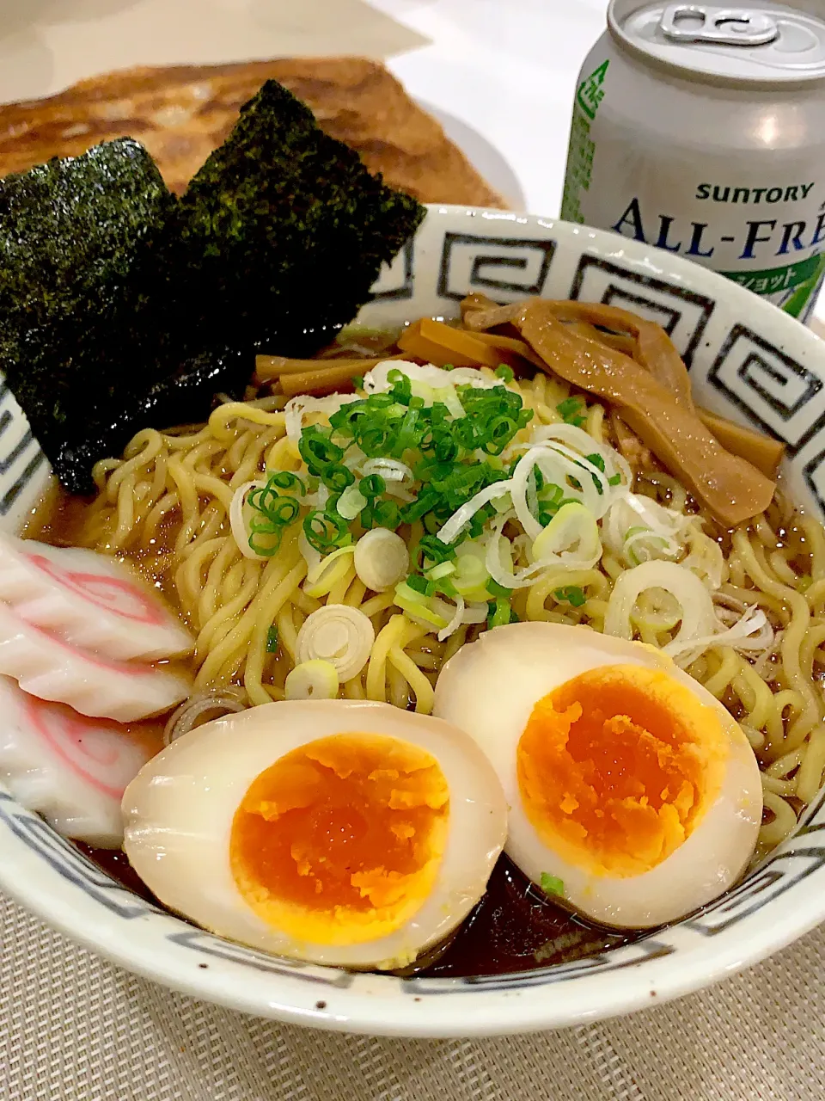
Estimate how far from the lens the orange egg yolk at x=342, y=837 is. In cm, please. Roughly is fine.
Around 17 centimetres.
Could you work out the distance between the orange egg yolk at x=342, y=837 and the nori seaweed sheet at x=289, y=228 in cm? Roughly is fine.
Around 13 centimetres.
What depth does the camera see the nori seaweed sheet at x=289, y=228 at in cm? Roughly is fine.
Around 24 centimetres.
Does pixel x=343, y=266 appear closer to the camera than pixel x=359, y=774 in this picture? Write 1 for yes and 0 for no.
0
How far does the white egg white at x=223, y=779 lie from the point of view of this shot in cm? Roughly is fine.
Around 18 centimetres.
Tell me how far into the scene the soft-boiled egg half at x=321, y=829 sits, measured from the camera. In cm, please. Roughly is fine.
Around 17 centimetres.
